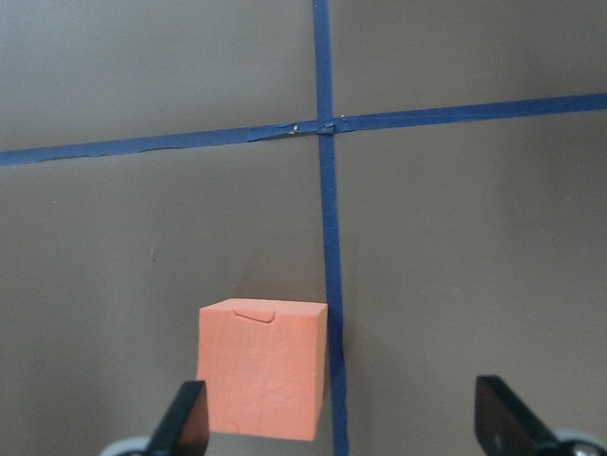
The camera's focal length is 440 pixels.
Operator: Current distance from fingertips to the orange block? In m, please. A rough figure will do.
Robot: 0.06
